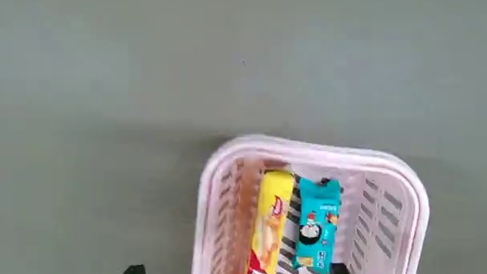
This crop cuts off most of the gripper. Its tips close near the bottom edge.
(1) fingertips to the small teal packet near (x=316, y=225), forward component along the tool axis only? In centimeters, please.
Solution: Roughly 23.0 cm ahead of the tips.
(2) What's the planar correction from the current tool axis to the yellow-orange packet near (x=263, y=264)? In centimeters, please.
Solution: It's 1.4 cm right and 8.4 cm down.
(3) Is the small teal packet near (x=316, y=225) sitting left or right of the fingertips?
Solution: Right, judging by the image.
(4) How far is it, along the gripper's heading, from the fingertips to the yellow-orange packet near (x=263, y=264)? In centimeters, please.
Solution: About 17.6 cm along the axis.
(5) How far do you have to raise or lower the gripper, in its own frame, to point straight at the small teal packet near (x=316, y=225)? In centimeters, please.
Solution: Go 5.8 cm down.
